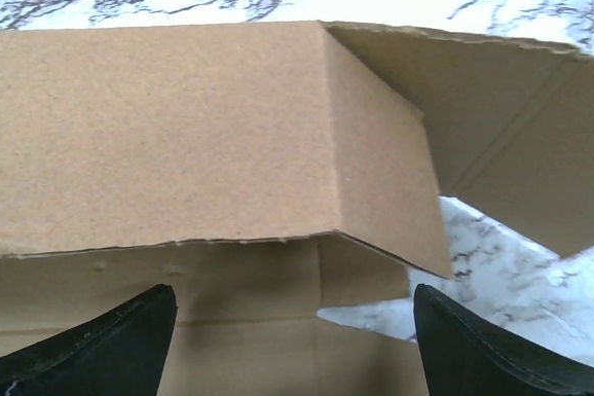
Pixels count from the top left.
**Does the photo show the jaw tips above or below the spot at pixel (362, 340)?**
above

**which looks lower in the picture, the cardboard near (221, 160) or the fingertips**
the fingertips

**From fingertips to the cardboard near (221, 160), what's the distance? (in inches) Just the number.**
3.2

